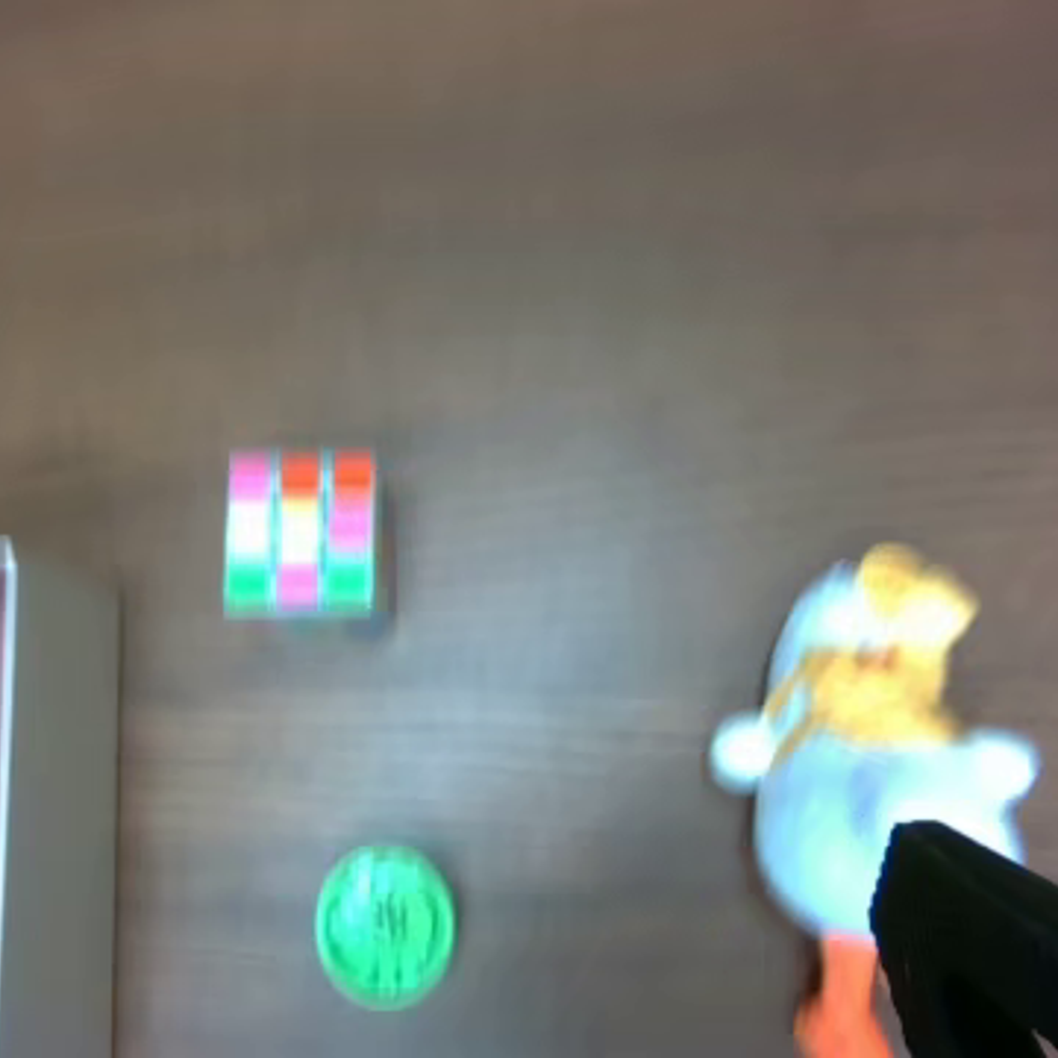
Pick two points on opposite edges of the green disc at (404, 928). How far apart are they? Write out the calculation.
Actual size ≈ 5.0 cm
Endpoints: (315, 928), (454, 928)
Apparent size = 454 - 315 = 139 px
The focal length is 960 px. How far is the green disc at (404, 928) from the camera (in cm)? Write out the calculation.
Distance = focal length * actual size / apparent size = 960 * 5.0 / 139 = 34.5 cm
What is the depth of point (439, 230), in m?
0.435
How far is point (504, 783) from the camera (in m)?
0.372
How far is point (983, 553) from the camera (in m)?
0.370
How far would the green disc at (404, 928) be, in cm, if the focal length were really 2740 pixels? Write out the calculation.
Distance = focal length * actual size / apparent size = 2740 * 5.0 / 139 = 98.6 cm
